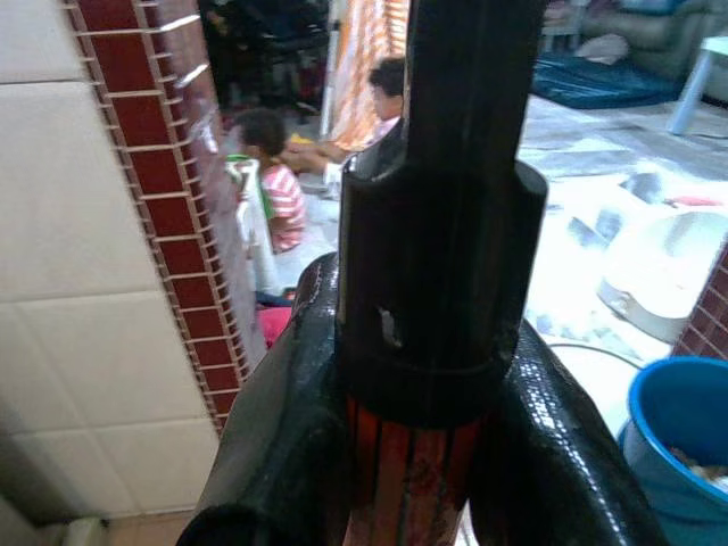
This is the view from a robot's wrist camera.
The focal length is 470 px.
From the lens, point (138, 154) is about 44.0 centimetres away.
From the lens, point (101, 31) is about 37.8 centimetres away.
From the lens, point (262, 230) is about 118.4 centimetres away.
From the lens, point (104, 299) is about 53.9 centimetres away.
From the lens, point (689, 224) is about 123.1 centimetres away.
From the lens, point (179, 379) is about 62.8 centimetres away.
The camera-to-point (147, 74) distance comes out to 40.2 centimetres.
